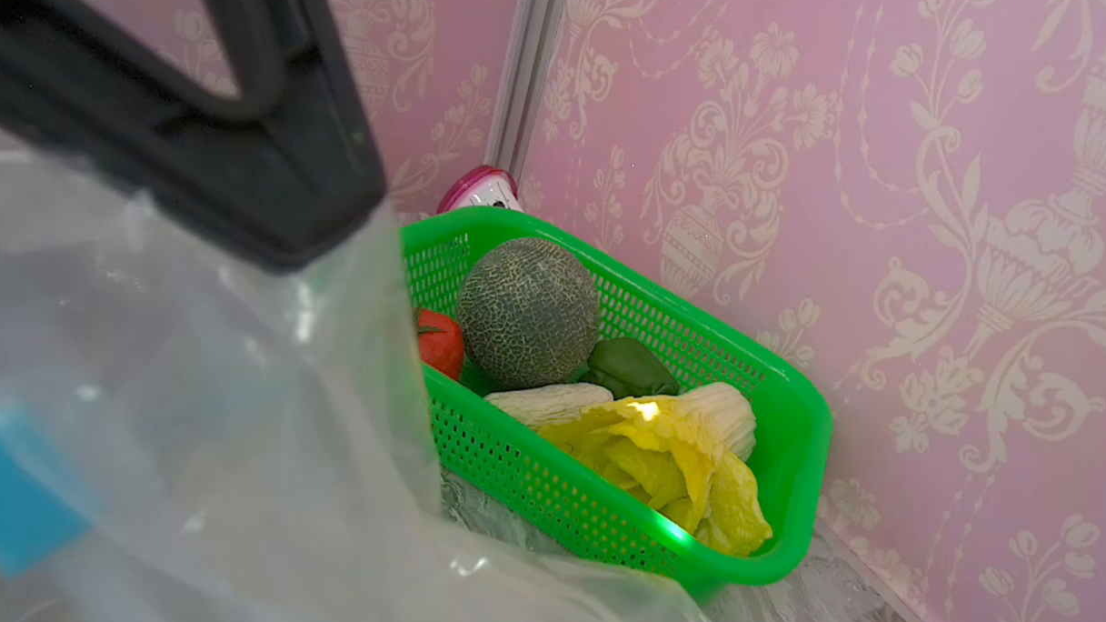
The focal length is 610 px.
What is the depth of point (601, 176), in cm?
73.7
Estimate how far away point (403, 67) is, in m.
0.69
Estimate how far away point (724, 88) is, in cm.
59.5
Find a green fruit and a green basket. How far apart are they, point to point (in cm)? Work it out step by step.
Green fruit: pixel (531, 302), depth ≈ 46.7 cm
Green basket: pixel (603, 526), depth ≈ 39.2 cm
Offset in the image plane ≈ 15.4 cm
Depth offset = 46.7 - 39.2 = 7.5 cm
Distance = √(offset in the image plane² + depth offset²) = √(15.4² + 7.5²) = 17.1 cm
